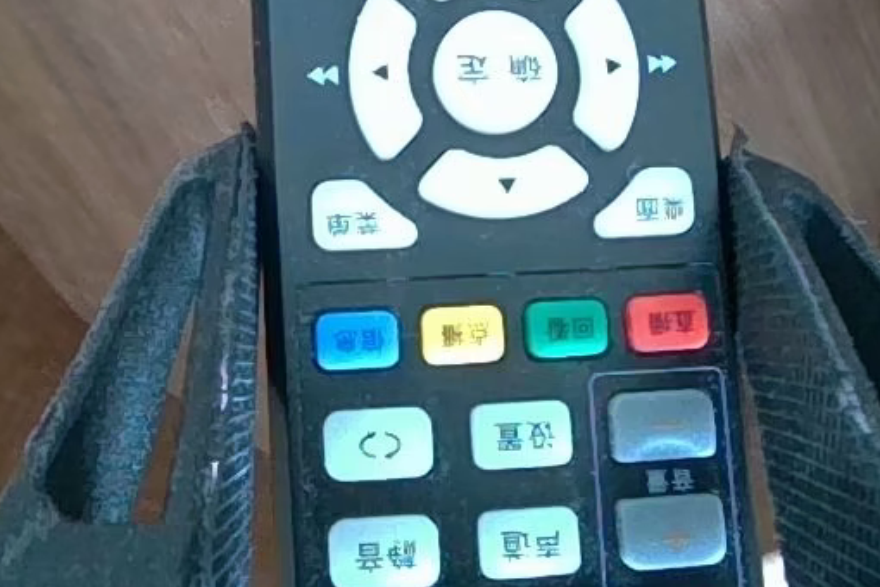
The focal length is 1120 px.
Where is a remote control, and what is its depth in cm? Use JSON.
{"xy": [504, 377], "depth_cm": 11.1}
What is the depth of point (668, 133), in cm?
11.5
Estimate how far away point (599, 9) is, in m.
0.12
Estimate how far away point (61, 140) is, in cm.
24.9
